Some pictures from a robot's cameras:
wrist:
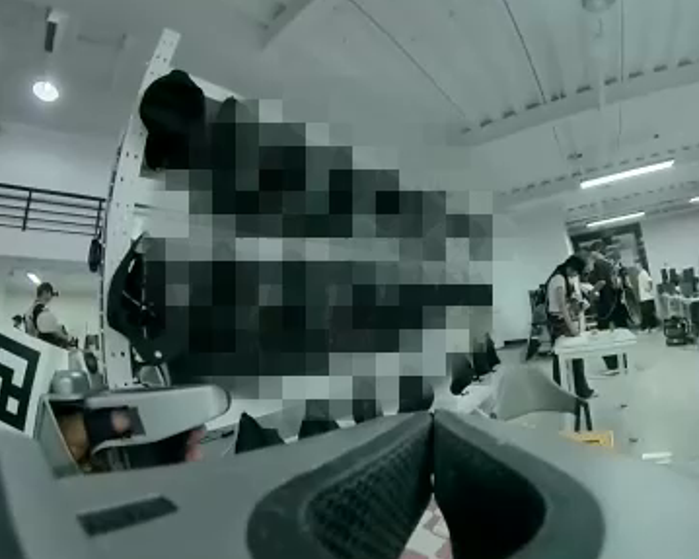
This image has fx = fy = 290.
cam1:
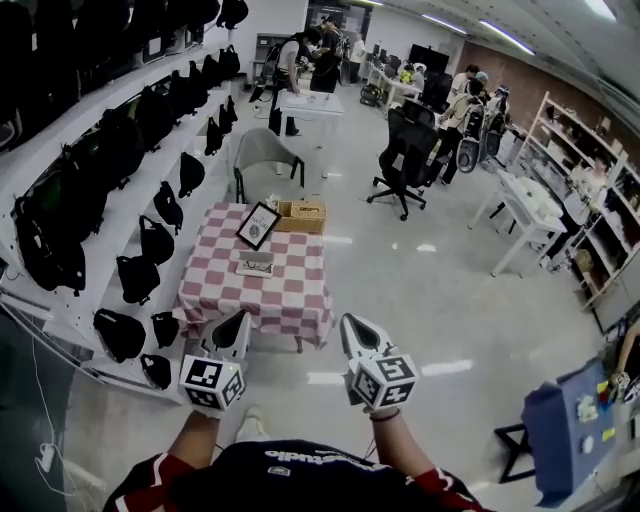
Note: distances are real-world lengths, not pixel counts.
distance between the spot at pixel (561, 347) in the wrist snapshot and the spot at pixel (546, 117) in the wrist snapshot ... 6.6 ft
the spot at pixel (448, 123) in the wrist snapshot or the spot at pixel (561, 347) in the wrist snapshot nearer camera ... The spot at pixel (561, 347) in the wrist snapshot
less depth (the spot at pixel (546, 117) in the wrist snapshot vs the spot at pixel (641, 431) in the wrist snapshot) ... The spot at pixel (641, 431) in the wrist snapshot
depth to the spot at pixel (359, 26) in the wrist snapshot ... 4.8 ft
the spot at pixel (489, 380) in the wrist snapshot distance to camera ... 5.7 ft
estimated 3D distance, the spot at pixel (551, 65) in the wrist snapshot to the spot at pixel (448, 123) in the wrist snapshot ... 3.5 ft
